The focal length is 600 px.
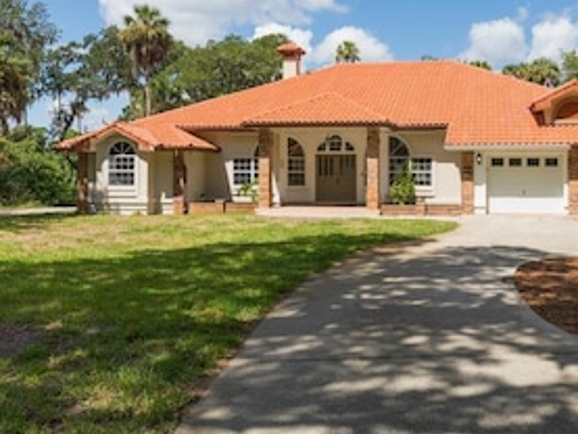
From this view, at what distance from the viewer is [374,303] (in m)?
7.17

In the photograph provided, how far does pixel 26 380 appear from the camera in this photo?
490 centimetres

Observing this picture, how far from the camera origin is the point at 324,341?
571 cm

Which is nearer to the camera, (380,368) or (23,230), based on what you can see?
(380,368)

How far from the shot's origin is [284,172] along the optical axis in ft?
78.1

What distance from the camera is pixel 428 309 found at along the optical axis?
6.74 m

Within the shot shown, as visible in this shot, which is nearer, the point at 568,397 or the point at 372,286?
the point at 568,397

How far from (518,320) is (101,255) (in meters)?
8.26

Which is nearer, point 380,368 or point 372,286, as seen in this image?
point 380,368

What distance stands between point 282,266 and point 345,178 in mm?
15569

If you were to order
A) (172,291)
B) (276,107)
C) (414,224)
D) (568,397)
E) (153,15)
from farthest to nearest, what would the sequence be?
1. (153,15)
2. (276,107)
3. (414,224)
4. (172,291)
5. (568,397)

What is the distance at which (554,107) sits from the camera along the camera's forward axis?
2060 centimetres

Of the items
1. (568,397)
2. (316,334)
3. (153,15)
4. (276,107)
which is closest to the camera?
(568,397)

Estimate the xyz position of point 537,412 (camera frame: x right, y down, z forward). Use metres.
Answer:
(1.63, 1.27, 3.81)

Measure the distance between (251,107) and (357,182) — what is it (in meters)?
5.74

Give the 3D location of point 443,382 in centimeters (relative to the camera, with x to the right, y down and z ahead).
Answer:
(117, 123, 444)

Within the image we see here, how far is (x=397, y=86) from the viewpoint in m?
26.0

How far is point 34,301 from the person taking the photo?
7780 millimetres

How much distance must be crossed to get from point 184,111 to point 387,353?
23.6 metres

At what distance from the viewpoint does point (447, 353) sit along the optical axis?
514 centimetres

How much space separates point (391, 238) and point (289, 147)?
11.6m

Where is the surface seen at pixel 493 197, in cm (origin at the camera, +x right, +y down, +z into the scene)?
(752, -73, 2112)

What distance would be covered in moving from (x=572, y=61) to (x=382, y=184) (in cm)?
3255
